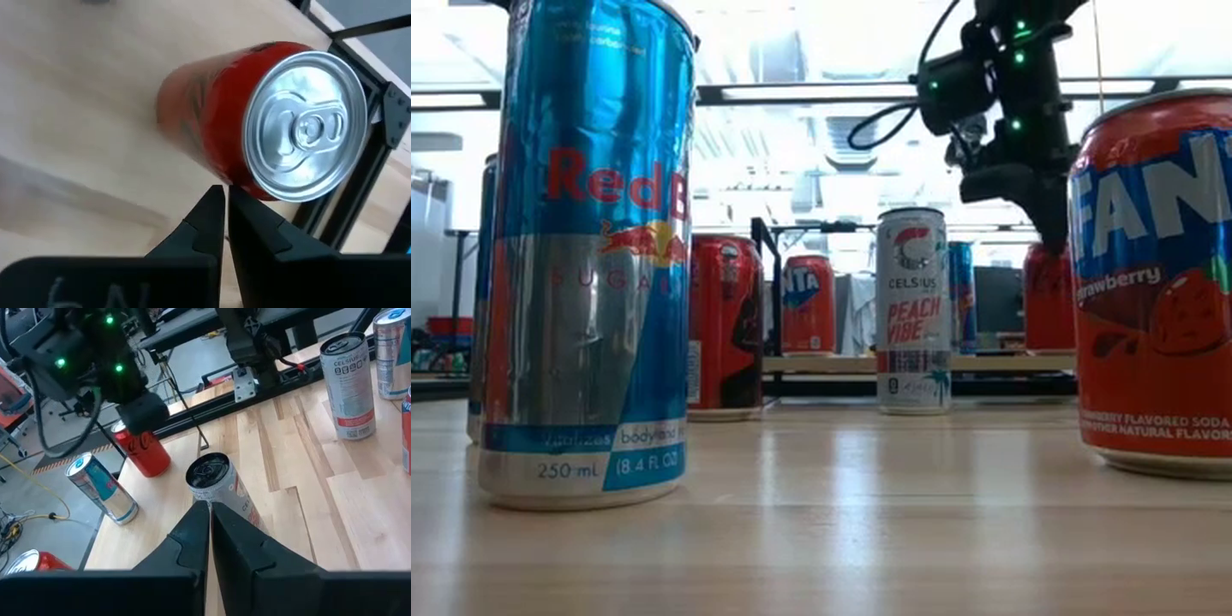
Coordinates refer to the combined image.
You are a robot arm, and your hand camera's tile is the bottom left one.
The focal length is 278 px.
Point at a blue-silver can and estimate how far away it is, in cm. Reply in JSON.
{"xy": [105, 488], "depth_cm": 45.0}
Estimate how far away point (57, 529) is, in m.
2.385
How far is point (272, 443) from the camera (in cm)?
53.0
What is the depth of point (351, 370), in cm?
37.2
